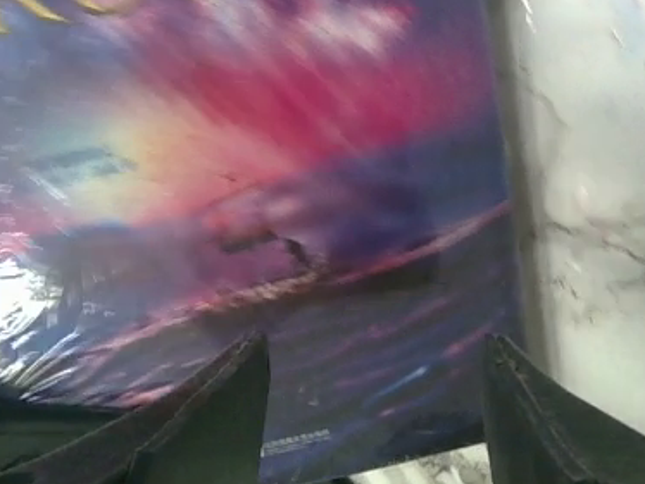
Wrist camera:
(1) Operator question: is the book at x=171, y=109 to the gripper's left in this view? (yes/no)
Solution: yes
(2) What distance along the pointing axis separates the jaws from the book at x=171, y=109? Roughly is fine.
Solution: roughly 4 centimeters
